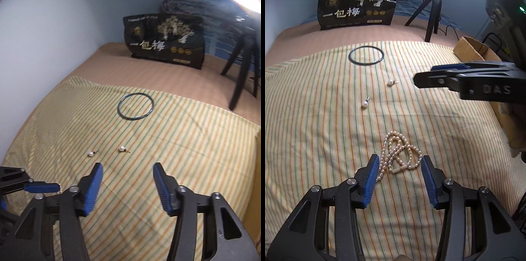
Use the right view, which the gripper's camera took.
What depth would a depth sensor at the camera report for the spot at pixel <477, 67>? About 12.2 cm.
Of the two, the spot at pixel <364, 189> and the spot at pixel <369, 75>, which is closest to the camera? The spot at pixel <364, 189>.
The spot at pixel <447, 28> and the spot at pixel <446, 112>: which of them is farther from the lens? The spot at pixel <447, 28>.
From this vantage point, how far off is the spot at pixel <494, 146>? About 18.2 cm.
